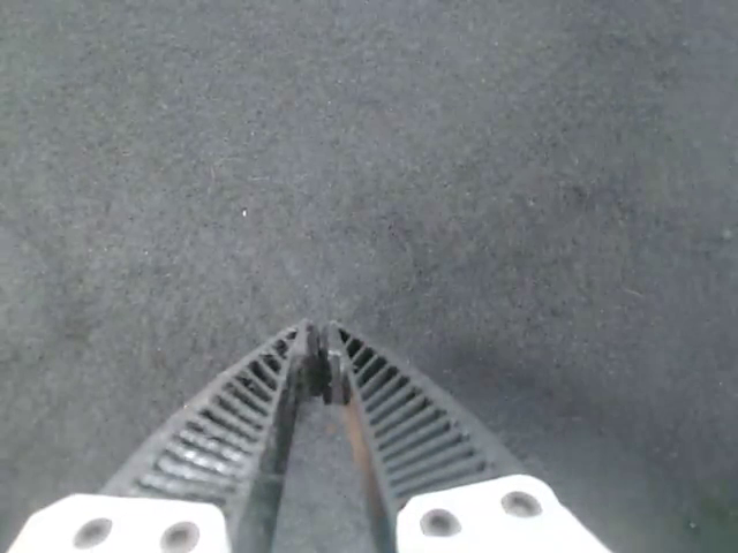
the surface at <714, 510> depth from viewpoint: 128 mm
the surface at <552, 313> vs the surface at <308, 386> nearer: The surface at <308, 386>
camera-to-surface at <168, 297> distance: 163 mm
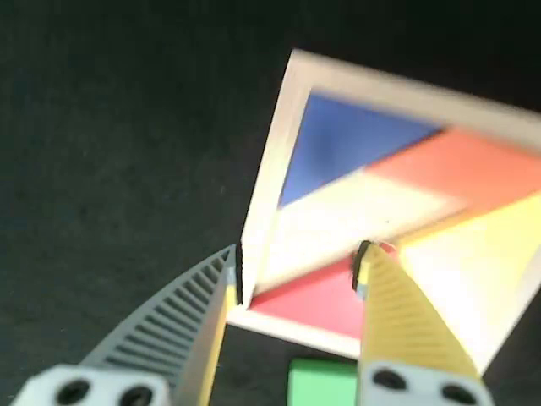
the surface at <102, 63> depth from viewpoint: 142 mm
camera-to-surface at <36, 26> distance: 139 mm
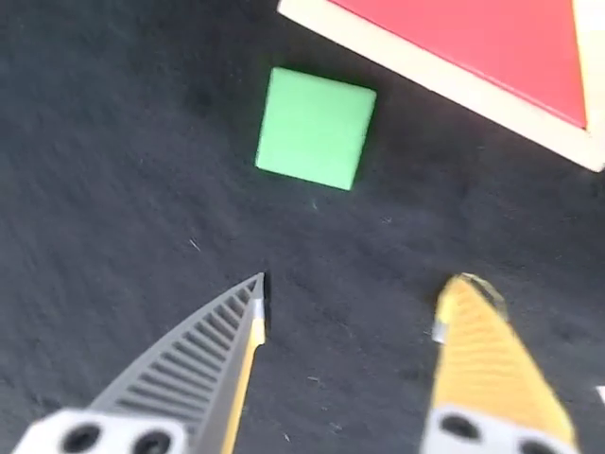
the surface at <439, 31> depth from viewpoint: 134 mm
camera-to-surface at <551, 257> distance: 164 mm
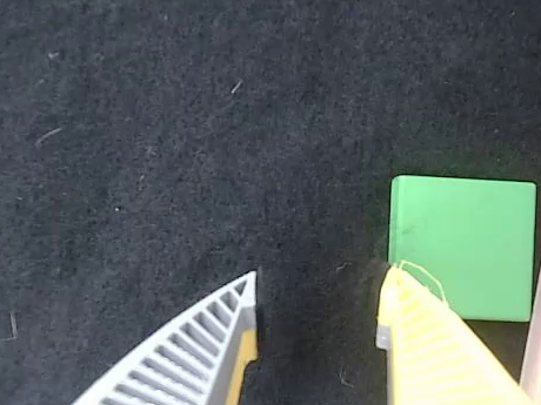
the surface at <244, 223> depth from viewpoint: 138 mm
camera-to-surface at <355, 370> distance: 136 mm
